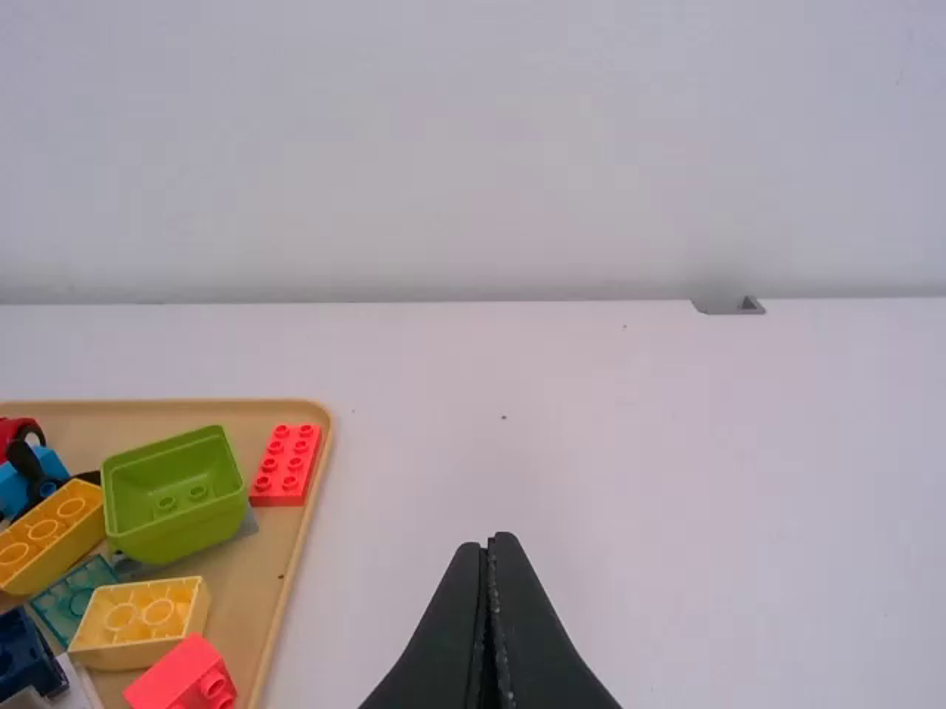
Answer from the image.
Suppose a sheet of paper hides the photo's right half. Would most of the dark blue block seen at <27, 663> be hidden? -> no
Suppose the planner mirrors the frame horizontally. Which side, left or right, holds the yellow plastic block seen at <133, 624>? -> right
